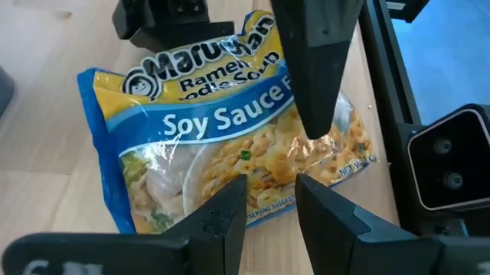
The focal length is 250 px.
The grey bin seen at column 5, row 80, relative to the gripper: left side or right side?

Left.

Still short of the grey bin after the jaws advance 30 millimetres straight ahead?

Yes.

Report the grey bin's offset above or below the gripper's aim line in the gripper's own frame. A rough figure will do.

Up 38 millimetres.

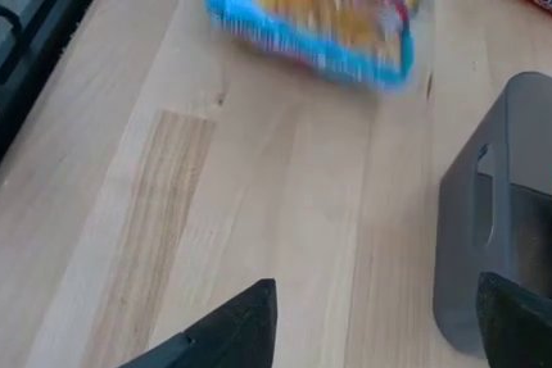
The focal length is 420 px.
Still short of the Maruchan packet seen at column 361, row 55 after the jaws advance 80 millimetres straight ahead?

Yes.

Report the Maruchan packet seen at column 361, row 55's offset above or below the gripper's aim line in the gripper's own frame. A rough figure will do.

Up 67 millimetres.

